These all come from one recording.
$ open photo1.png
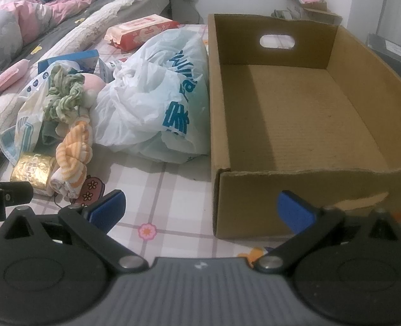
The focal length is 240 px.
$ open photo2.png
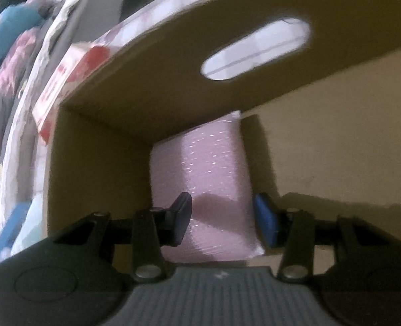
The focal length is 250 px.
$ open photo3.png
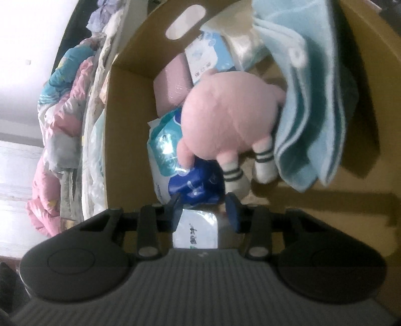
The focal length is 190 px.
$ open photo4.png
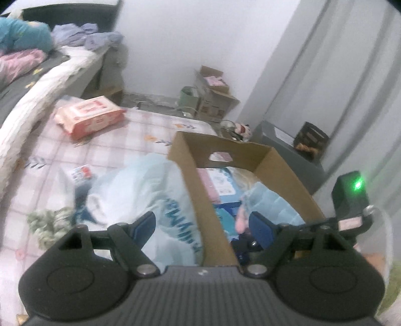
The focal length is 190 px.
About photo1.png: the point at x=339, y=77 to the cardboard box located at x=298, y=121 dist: 0.181 metres
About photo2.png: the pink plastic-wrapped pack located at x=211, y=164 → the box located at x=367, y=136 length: 0.110 metres
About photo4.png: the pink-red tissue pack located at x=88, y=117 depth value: 0.388 metres
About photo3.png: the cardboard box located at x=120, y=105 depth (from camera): 0.273 metres
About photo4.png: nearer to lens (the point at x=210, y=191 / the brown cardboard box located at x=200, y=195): the brown cardboard box located at x=200, y=195
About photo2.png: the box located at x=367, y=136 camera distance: 0.139 metres
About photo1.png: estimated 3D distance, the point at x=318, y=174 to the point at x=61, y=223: 0.159 metres
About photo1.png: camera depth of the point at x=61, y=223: 0.076 metres
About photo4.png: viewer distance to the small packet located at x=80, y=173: 0.273 metres
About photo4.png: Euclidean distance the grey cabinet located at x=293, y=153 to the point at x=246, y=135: 0.588 metres
